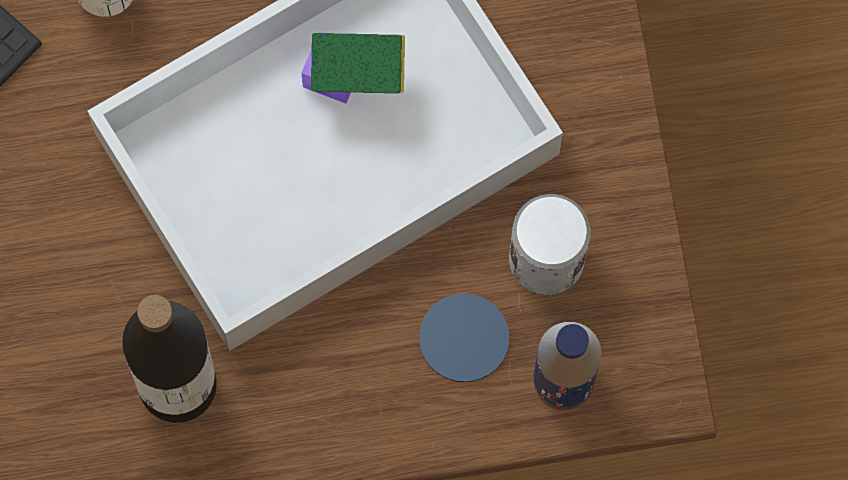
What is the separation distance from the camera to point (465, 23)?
3186 millimetres

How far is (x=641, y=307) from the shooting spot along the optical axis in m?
3.135

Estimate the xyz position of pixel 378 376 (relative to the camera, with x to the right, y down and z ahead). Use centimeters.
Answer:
(-4.4, 13.3, 311.6)

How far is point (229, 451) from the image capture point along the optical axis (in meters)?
3.096

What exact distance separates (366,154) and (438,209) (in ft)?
0.389

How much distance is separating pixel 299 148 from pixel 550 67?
0.264 metres

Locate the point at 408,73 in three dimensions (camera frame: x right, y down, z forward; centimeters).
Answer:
(-1.5, -16.6, 319.2)

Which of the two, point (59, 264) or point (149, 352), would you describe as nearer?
point (149, 352)

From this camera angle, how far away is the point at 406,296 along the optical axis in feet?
10.290

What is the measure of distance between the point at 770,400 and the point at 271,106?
0.992 m

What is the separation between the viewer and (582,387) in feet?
9.915

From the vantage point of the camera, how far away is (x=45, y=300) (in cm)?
313.3

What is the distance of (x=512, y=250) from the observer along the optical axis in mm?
3077

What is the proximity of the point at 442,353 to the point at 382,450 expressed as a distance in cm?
11.2

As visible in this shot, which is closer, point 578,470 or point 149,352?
point 149,352

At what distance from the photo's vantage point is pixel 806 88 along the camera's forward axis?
4024mm

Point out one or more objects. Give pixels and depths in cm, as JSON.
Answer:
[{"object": "sponge", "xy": [357, 63], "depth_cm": 310.1}]

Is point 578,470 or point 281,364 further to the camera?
point 578,470
